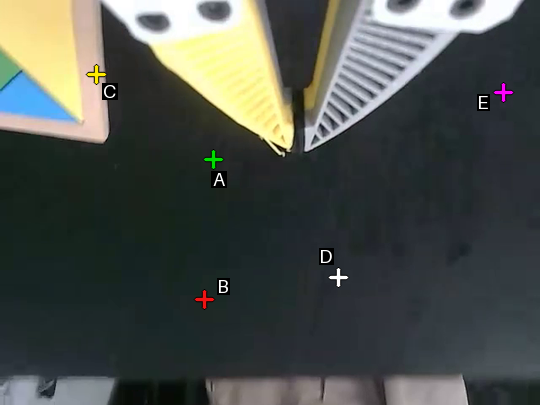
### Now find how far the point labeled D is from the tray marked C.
21.9 cm

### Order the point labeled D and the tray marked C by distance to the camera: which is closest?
The tray marked C

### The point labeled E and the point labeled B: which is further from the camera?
The point labeled B

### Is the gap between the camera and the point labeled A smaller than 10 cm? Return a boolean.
False

